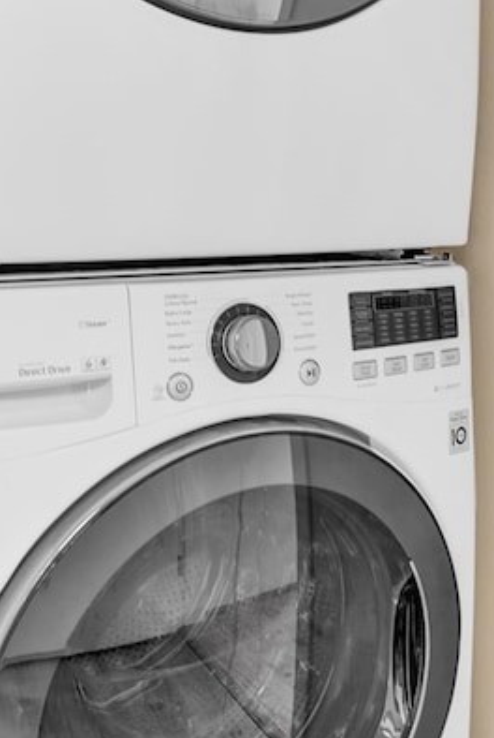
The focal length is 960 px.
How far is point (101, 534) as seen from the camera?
969 mm

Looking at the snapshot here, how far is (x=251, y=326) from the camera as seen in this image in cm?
104

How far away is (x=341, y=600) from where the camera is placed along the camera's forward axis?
3.80ft

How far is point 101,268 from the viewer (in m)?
1.03

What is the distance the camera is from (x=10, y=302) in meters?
0.93

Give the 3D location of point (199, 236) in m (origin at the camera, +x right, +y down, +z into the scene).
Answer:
(-0.05, -0.14, 1.02)

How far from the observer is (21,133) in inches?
35.2

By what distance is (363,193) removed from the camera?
1100 mm

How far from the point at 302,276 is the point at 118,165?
258mm

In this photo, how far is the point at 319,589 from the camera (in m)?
1.14

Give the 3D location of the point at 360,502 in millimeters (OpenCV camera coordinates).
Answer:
(127, 144, 1122)

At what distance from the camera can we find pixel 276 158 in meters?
1.03

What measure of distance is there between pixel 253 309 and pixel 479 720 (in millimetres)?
680

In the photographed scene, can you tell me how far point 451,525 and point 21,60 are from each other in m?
0.74

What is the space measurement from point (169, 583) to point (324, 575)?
19 cm

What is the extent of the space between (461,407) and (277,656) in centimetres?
36

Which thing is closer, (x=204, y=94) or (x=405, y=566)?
(x=204, y=94)

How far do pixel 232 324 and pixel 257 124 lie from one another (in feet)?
0.71

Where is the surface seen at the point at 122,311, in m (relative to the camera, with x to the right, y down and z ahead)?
(-0.13, -0.06, 0.98)

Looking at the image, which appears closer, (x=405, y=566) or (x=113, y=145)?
(x=113, y=145)
